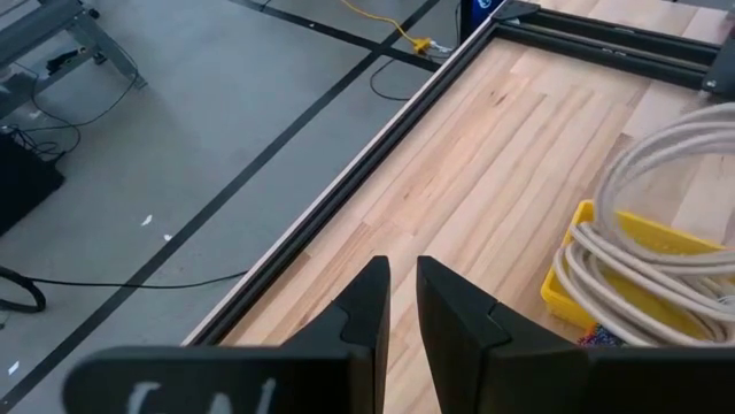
Right now, the yellow basket at (655, 236) is 13.9 in from the gripper tips.
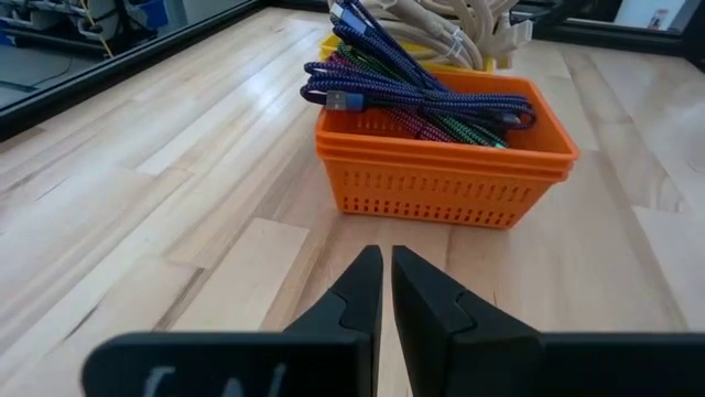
Right now, the orange basket at (400, 176) is 4.7 in from the gripper tips.
